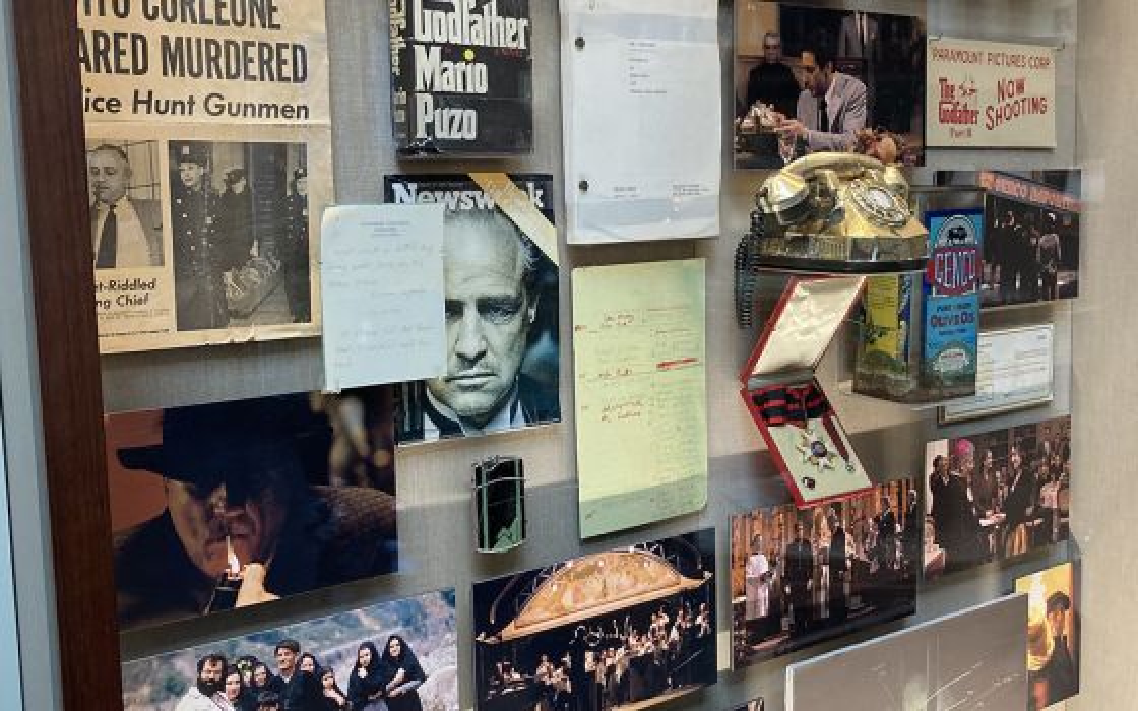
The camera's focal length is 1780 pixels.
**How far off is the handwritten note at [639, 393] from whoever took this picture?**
About 1.89 metres.

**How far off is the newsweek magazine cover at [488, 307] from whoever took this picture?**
About 1.77 metres.

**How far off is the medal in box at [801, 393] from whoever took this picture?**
About 2.01 metres.

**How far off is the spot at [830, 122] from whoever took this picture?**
About 2.00 metres.

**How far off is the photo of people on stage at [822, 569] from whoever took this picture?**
About 2.08 metres.

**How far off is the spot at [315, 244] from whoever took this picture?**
About 1.66 metres.

